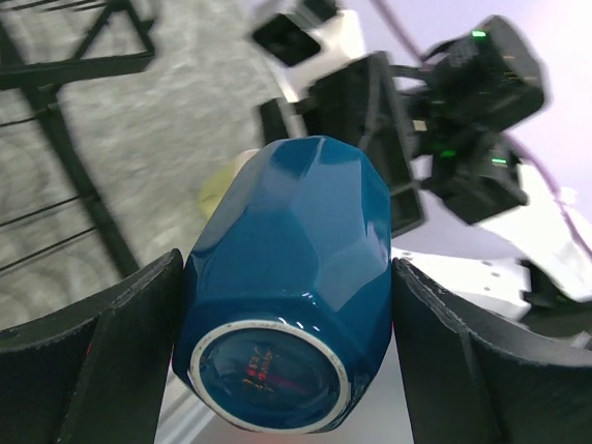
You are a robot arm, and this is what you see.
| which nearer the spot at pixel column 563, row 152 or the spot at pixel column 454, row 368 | the spot at pixel column 454, row 368 |
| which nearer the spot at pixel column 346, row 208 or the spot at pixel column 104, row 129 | the spot at pixel column 346, row 208 |
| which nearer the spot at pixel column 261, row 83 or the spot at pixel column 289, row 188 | the spot at pixel column 289, row 188 |
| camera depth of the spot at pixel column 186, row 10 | 63.8 cm |
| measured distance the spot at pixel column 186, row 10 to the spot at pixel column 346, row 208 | 63.2 cm |
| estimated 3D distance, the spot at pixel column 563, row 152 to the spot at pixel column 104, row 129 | 67.4 cm |
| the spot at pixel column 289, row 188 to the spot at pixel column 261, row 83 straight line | 63.2 cm |
